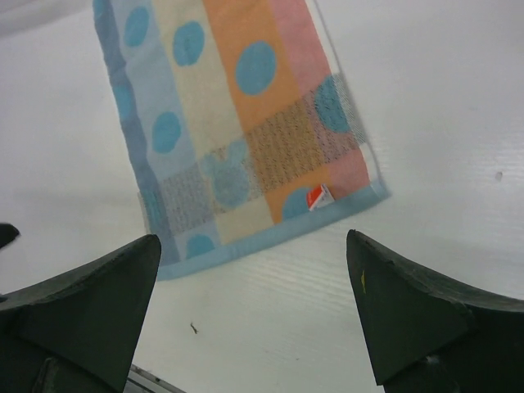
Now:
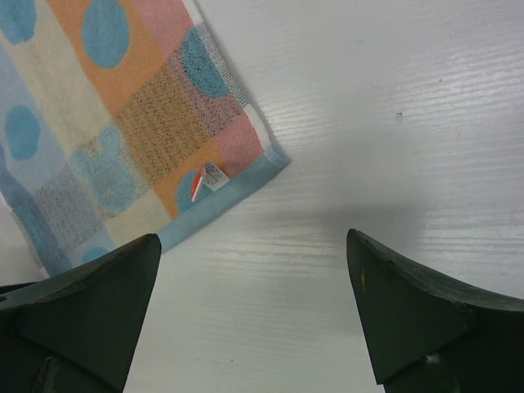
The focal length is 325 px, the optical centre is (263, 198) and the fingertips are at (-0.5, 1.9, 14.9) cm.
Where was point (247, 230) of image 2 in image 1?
[338, 245]
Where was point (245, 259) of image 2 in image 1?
[331, 270]
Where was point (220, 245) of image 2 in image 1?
[311, 254]
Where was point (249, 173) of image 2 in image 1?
[352, 198]
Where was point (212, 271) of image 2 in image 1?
[299, 275]
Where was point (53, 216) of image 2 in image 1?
[172, 202]
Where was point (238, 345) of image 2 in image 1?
[307, 345]
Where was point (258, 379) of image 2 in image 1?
[318, 381]
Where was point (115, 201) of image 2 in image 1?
[229, 200]
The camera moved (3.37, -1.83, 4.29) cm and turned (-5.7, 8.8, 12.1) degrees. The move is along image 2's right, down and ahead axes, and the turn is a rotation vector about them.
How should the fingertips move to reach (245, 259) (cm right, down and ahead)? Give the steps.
Match in image 1: (331, 270)
Lens distortion: small
With the camera's turn undone = (331, 270) rotated by (5.7, -8.8, -12.1) degrees = (289, 226)
Shift in x = 289 − 245 = 44 px
Pixels from centre = 289 − 263 = 26 px
Depth = (focal length × move right − pixels from centre × move ahead) / shift = (325 × 3.37 − 26 × 4.29) / 44 = (1095.25 − 111.54) / 44 = 983.71 / 44 = 22.4 cm
Right of the camera = (x − centre x) × depth / focal length = (245 − 263) × 22.4 / 325 = -1.2 cm
Down from the camera = (y − centre y) × depth / focal length = (259 − 198) × 22.4 / 325 = 4.2 cm
From the fingertips = (right, down, depth) − fingertips = (-1.2, 4.2, 22.4) − (-0.5, 1.9, 14.9) = (-0.7, 2.3, 7.5) cm
Between the fingers? no
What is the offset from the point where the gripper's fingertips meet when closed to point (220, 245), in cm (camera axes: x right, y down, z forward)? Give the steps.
Match in image 1: (311, 254)
Lens distortion: small
With the camera's turn undone = (311, 254) rotated by (5.7, -8.8, -12.1) degrees = (268, 215)
Shift in x = 268 − 220 = 48 px
Pixels from centre = 268 − 263 = 5 px
Depth = (focal length × move right − pixels from centre × move ahead) / shift = (325 × 3.37 − 5 × 4.29) / 48 = (1095.25 − 21.45) / 48 = 1073.8 / 48 = 22.4 cm
Right of the camera = (x − centre x) × depth / focal length = (220 − 263) × 22.4 / 325 = -3.0 cm
Down from the camera = (y − centre y) × depth / focal length = (245 − 198) × 22.4 / 325 = 3.2 cm
From the fingertips = (right, down, depth) − fingertips = (-3.0, 3.2, 22.4) − (-0.5, 1.9, 14.9) = (-2.5, 1.3, 7.5) cm
Between the fingers? no
